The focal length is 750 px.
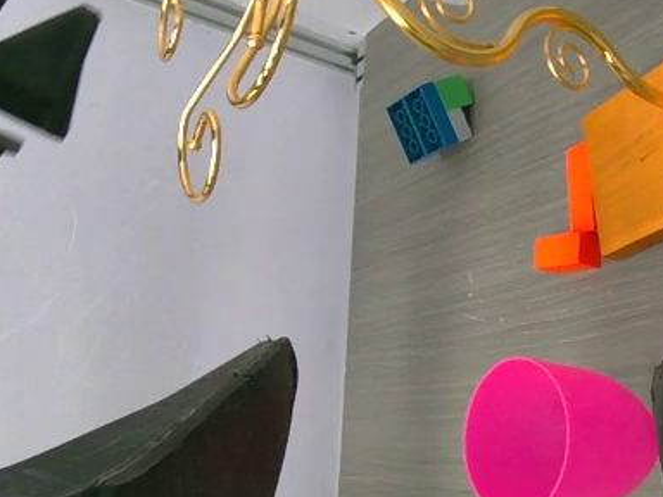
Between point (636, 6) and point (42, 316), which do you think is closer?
point (636, 6)

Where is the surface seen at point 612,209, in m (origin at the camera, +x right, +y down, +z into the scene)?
(0.206, -0.029, 0.524)

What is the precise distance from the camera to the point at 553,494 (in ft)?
1.097

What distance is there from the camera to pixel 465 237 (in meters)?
0.723

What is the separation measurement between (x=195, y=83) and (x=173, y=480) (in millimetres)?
923

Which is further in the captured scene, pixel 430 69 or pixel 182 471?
pixel 430 69

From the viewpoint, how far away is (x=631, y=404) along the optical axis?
370 millimetres

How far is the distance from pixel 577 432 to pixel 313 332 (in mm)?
664

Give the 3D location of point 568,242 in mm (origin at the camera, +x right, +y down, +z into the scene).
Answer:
(182, -5, 553)

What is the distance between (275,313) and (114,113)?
0.295 metres

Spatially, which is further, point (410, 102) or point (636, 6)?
point (410, 102)

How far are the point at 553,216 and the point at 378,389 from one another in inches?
12.14

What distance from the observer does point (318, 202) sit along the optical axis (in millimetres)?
1028

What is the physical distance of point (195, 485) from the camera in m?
0.105

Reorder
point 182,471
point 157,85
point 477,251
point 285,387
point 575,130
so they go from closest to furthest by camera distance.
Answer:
point 182,471
point 285,387
point 575,130
point 477,251
point 157,85

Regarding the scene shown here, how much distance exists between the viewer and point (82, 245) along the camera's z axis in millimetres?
885

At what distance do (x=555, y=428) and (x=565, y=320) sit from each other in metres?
0.189

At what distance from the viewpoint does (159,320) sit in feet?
2.969

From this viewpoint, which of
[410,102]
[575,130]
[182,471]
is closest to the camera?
[182,471]

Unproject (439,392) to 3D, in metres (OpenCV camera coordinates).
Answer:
(0.105, 0.140, 0.716)

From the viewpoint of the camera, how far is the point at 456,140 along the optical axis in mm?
728

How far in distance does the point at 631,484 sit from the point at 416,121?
46.0 centimetres

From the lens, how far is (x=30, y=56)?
478 millimetres
